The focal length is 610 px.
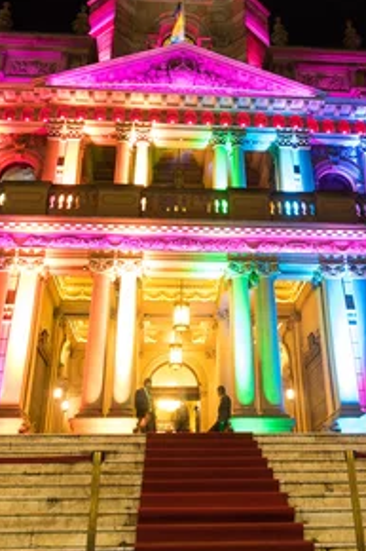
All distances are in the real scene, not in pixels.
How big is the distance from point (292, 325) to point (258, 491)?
52.9ft

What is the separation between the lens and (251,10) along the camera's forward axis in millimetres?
29598

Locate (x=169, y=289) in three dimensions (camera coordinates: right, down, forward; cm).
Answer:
(-48, 46, 2341)

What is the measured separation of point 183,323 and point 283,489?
9.09m

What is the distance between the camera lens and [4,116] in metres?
24.4

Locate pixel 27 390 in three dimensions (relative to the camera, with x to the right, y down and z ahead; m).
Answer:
(-4.76, 3.43, 19.80)

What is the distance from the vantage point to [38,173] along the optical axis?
79.1ft

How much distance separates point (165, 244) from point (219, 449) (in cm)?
945

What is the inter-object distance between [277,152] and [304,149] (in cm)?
108

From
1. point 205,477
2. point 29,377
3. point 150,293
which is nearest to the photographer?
point 205,477

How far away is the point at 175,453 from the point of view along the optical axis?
11.7 metres

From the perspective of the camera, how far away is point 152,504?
901 centimetres

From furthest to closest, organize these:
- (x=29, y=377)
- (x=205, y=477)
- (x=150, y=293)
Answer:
1. (x=150, y=293)
2. (x=29, y=377)
3. (x=205, y=477)

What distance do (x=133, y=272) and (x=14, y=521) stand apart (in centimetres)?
1259

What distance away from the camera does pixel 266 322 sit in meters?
20.2

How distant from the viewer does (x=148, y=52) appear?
23.9 metres

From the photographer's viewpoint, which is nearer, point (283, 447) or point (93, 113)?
point (283, 447)

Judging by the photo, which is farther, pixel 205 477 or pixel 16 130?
pixel 16 130

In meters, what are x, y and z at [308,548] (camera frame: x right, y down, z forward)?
(1.48, 3.14, 7.63)

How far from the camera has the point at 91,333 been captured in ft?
65.4

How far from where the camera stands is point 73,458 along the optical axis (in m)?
7.79

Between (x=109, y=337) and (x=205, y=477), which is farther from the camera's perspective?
(x=109, y=337)

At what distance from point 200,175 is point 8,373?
11735 mm
